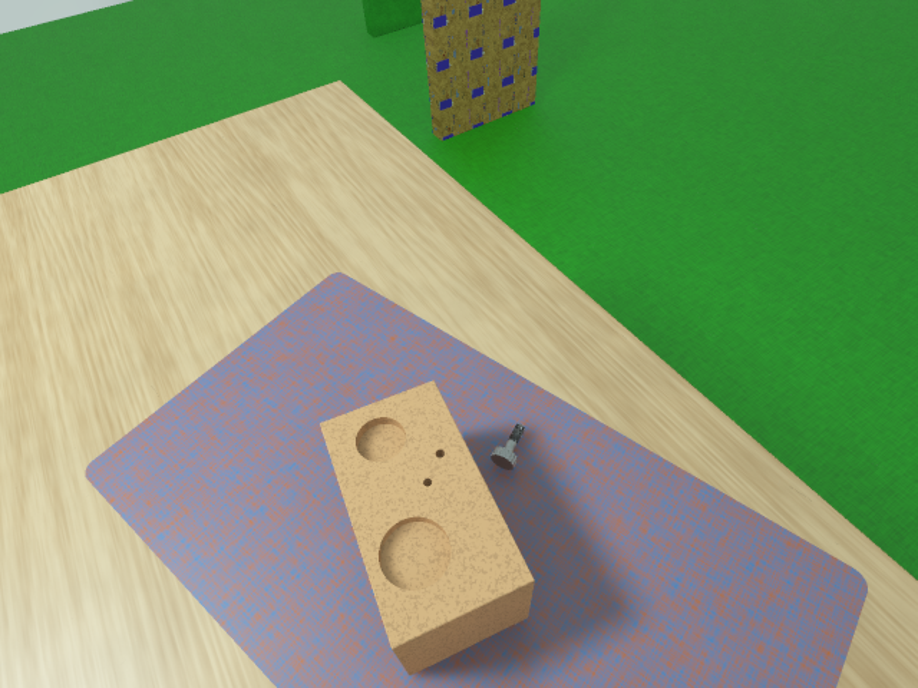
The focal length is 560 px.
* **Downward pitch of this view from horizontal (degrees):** 51
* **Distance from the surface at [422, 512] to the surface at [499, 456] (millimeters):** 103
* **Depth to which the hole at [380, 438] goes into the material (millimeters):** 9
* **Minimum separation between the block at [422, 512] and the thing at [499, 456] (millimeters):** 25
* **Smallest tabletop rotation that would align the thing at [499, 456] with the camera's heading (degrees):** 31
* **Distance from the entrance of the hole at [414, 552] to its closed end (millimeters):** 7
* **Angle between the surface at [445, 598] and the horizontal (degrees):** 0
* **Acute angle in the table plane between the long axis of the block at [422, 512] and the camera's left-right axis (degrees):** 67
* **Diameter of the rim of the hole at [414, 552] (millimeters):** 40
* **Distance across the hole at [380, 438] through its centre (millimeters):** 32
